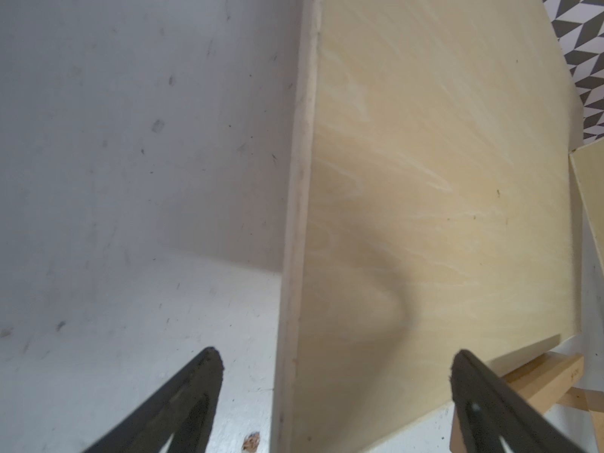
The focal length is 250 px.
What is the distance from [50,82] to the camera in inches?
4.87

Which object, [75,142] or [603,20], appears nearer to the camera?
[75,142]

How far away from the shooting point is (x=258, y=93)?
0.562 ft

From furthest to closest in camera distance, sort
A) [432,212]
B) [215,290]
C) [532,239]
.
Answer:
[532,239], [215,290], [432,212]

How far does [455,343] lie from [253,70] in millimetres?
194

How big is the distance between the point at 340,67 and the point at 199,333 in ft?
0.441

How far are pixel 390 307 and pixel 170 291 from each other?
4.30 inches

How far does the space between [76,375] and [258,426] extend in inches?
3.69

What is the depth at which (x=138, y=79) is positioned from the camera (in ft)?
0.462

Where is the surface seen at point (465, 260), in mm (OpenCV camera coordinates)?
(90, 18, 137)

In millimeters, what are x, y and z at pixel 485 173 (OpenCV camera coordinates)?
(112, -30, 152)

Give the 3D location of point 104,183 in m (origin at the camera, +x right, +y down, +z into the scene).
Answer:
(-0.097, -0.020, 0.128)

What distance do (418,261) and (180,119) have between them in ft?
0.478

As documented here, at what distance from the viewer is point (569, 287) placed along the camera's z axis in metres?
0.250

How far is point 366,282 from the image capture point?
0.317 ft

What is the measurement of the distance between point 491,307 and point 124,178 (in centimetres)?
22.1

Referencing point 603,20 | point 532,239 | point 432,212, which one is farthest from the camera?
point 603,20

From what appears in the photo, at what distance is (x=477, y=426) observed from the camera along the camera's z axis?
0.254ft

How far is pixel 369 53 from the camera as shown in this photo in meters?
0.095

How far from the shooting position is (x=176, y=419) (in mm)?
70

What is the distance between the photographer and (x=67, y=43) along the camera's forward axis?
12.9 cm

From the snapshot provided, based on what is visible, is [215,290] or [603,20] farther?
[603,20]

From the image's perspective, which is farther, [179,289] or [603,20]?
[603,20]
